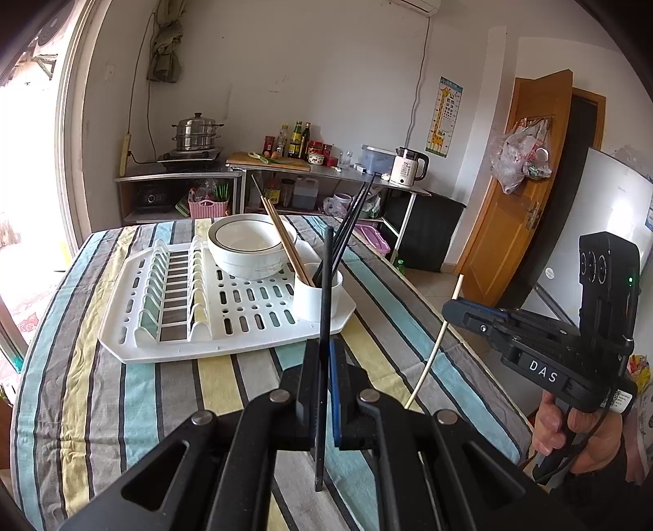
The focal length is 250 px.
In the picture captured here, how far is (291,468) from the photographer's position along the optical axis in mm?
195

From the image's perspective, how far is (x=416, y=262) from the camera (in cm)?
204.8

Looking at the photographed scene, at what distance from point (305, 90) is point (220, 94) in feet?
1.816

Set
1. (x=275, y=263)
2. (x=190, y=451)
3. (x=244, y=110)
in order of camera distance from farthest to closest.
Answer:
1. (x=244, y=110)
2. (x=275, y=263)
3. (x=190, y=451)

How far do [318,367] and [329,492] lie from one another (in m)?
0.188

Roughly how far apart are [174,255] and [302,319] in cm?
29.5

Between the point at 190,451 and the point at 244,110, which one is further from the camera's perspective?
the point at 244,110

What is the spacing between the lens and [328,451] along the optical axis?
218mm

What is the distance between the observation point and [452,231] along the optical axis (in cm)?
192.5

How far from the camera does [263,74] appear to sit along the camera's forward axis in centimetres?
117.2

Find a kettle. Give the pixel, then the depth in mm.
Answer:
(410, 166), 1287 mm

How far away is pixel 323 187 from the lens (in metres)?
1.698

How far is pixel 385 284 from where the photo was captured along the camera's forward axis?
1.641 feet

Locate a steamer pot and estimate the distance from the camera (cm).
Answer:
(196, 133), 105.8 cm

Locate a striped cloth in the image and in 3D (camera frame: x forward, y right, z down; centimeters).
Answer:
[123,400], at (19.6, -23.1, 13.9)

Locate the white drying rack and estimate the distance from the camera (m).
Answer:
(229,315), 0.346 m

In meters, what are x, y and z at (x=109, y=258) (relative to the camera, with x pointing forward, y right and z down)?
(0.393, -0.456, -0.047)

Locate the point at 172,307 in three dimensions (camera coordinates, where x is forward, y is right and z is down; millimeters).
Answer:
(327, -226, 40)

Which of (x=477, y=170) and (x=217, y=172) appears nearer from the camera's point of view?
(x=217, y=172)

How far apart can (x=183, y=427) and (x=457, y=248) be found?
7.796 feet

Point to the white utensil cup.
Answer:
(316, 300)

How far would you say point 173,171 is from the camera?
40.45 inches
